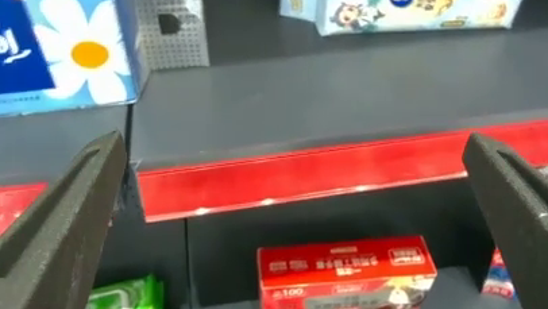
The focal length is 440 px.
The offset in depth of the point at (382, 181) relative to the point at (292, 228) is -44.0 cm.
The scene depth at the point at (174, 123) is 36.3 cm.
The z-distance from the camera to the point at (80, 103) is 37.5 cm.
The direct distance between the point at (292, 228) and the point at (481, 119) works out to 48.6 cm.
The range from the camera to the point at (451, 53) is 44.3 cm.
